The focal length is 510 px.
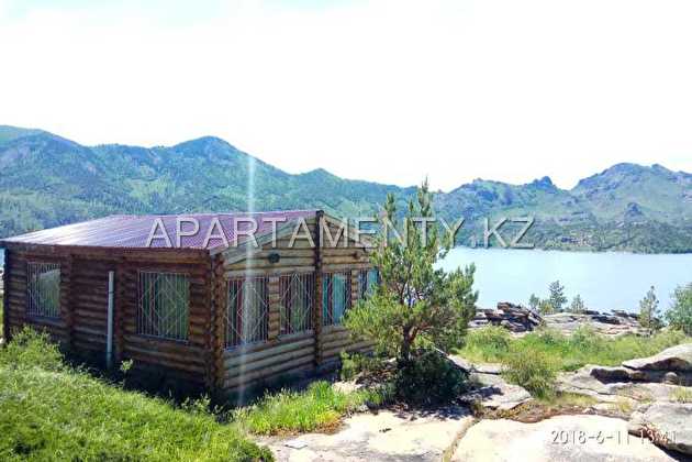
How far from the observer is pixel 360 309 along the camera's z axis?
444 inches

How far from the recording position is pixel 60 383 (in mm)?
8656

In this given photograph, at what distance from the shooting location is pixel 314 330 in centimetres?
1345

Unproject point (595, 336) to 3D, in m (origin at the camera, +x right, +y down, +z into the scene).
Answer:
(10.00, 4.20, 20.23)

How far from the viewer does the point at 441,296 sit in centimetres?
1097

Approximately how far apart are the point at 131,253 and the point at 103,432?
5.59 meters

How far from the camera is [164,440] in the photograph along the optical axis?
23.9ft

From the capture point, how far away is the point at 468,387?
37.4 feet

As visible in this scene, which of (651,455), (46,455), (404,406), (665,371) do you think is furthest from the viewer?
(665,371)

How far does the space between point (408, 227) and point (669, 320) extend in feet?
67.1

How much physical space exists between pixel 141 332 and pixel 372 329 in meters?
5.54

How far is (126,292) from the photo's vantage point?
12133 millimetres

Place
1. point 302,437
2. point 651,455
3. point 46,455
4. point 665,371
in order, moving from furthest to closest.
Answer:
point 665,371
point 302,437
point 651,455
point 46,455

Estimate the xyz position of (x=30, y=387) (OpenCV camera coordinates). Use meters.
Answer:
(-4.95, 2.45, 7.93)

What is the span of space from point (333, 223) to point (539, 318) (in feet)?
55.6

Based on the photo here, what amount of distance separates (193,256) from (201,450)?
14.7 feet

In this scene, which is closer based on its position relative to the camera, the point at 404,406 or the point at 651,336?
the point at 404,406

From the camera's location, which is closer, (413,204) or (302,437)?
(302,437)

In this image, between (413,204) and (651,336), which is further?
(651,336)

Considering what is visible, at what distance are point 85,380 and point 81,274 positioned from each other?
4603 mm

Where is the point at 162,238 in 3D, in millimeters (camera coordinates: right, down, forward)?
(-4498, 175, 12359)

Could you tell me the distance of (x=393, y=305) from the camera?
1095cm

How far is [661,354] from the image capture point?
1327 cm
